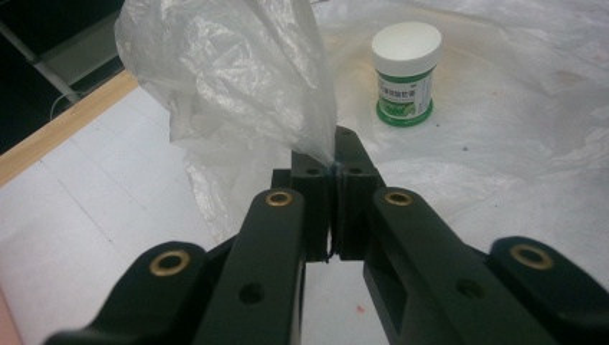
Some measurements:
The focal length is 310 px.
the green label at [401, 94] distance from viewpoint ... 195mm
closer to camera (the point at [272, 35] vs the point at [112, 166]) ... The point at [272, 35]
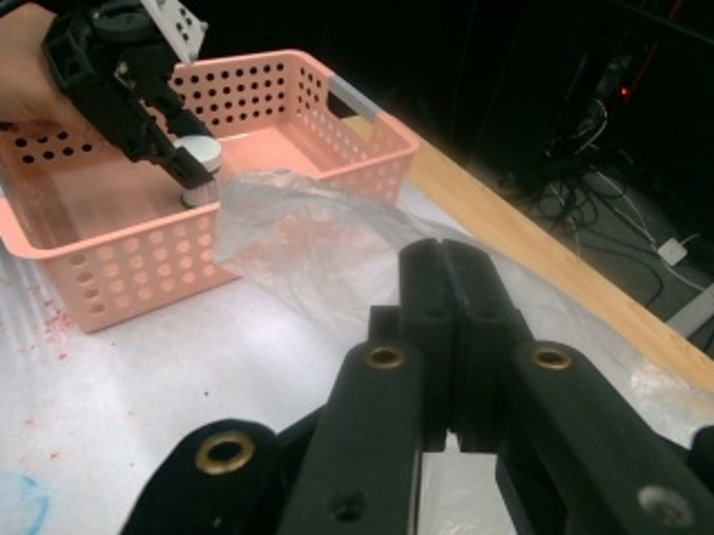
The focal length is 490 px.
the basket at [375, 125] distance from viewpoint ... 437mm
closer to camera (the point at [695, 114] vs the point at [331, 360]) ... The point at [331, 360]
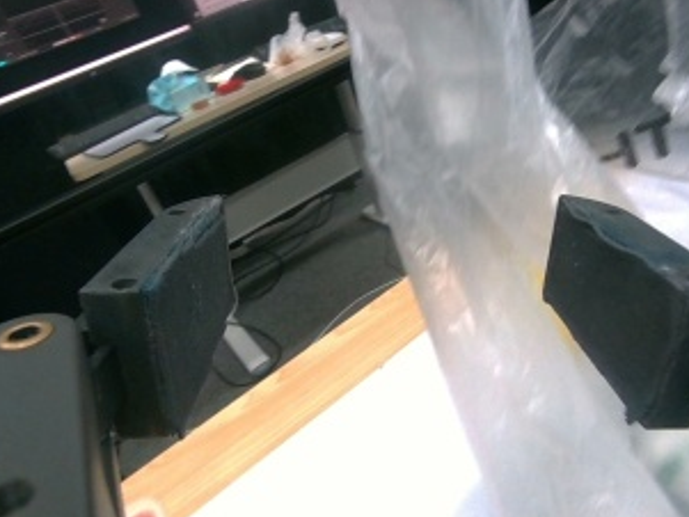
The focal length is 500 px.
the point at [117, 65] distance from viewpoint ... 1351mm
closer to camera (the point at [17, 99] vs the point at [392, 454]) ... The point at [392, 454]
